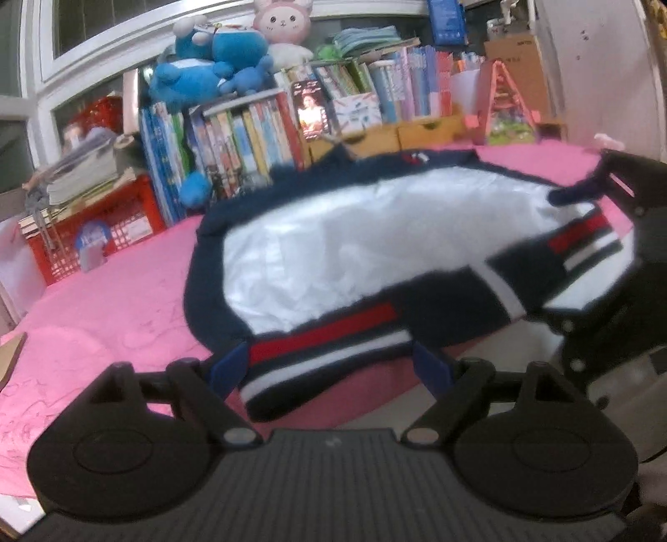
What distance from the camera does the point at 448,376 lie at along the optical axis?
0.312 ft

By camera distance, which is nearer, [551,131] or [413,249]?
[413,249]

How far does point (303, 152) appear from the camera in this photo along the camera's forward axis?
0.683 metres

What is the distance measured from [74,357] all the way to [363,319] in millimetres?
272

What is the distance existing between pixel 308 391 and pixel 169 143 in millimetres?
635

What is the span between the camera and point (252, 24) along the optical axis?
627 millimetres

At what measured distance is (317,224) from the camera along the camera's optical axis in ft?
1.038

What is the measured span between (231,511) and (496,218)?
258 millimetres

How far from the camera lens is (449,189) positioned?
36.3 cm

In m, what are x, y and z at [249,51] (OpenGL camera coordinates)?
(-0.194, 0.507, -0.576)

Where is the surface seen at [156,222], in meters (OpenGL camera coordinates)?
(-0.377, 0.103, -0.588)

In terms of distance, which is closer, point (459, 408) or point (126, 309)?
point (459, 408)

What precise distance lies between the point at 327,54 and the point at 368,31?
0.145 metres

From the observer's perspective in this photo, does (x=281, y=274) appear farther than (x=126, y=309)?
No

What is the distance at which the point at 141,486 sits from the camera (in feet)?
0.130

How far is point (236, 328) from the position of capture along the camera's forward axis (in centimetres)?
17.2

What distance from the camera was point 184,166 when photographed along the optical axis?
1.959ft

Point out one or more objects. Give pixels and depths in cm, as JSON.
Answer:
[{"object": "books", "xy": [250, 138], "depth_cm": 66.8}]
